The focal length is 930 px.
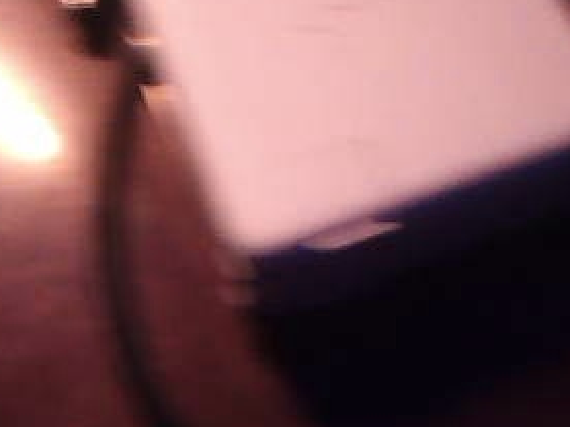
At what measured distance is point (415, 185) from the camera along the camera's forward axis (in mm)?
162

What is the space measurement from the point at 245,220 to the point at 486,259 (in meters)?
0.06

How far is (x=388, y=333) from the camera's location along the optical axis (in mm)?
178

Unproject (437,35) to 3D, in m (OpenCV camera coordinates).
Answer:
(0.029, -0.034, 0.178)

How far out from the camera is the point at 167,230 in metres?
0.19

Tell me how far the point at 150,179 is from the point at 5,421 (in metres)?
0.06

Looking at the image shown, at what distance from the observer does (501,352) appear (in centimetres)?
17.6

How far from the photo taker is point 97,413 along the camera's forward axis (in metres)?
0.17

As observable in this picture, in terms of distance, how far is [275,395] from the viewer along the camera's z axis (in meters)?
0.17

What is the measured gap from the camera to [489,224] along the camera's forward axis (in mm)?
178

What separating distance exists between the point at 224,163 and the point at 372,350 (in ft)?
0.15

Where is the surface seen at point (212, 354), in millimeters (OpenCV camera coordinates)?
(-14, 27, 177)

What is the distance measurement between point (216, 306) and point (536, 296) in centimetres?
6.2

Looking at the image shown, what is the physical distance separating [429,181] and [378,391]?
0.04 meters

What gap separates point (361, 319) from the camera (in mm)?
180

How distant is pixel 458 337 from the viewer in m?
0.18

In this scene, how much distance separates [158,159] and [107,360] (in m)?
0.05

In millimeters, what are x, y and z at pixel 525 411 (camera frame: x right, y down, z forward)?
(44, 36, 171)
